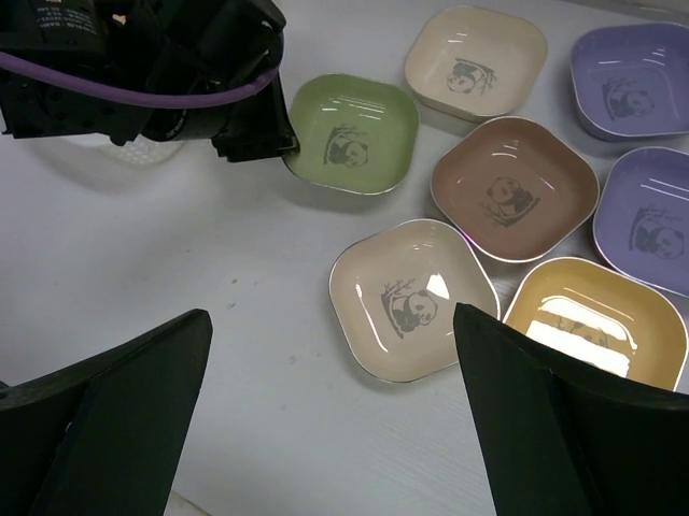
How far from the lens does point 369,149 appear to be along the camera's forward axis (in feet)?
1.565

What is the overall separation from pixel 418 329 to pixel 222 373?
202mm

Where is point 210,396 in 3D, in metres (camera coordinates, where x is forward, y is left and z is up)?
(0.425, 0.137, -0.136)

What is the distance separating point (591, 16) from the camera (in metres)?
0.513

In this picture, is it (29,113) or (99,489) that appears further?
(29,113)

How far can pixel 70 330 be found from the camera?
468 mm

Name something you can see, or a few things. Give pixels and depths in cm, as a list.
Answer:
- cream plate [476, 59]: 51.2 cm
- yellow-orange plate [593, 323]: 39.5 cm
- beige plate [412, 298]: 43.0 cm
- brown plate [515, 188]: 45.2 cm

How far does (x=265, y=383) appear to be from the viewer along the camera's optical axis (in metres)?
0.422

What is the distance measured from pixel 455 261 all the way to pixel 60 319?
1.442ft

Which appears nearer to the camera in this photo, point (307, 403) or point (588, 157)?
point (307, 403)

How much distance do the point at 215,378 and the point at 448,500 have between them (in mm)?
247

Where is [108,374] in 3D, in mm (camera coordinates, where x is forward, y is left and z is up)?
(88, 50, -24)

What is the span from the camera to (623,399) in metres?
0.066

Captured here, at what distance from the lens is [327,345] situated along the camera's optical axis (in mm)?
426

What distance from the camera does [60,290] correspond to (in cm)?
48.5

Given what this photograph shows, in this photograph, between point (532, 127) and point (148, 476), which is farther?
point (532, 127)

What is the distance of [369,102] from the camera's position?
0.485 meters

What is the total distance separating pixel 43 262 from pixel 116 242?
0.094 m
